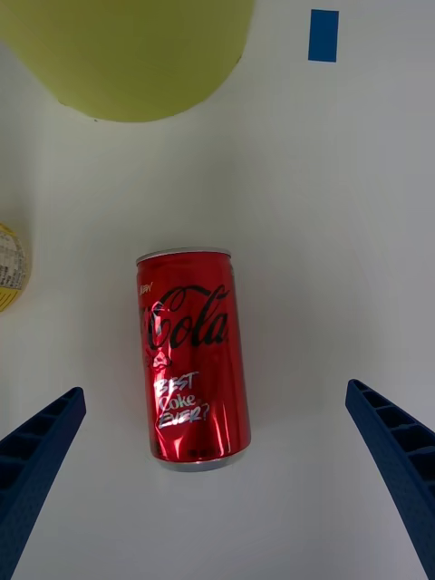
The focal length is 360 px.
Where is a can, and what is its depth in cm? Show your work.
Position in the image: (192, 358)
Edge pixels: (181, 251), (203, 464)
Span in pixels = √((203 − 181)² + (464 − 251)²) = 214 px
Physical span ≈ 9.9 cm
Distance from the camera = focal length × physical span / span in pixels = 360 × 9.9 / 214 = 16.7 cm
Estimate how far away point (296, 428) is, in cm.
21.4
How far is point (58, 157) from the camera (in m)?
0.229
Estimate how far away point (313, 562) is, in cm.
20.7
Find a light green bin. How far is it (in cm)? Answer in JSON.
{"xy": [126, 54], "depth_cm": 16.9}
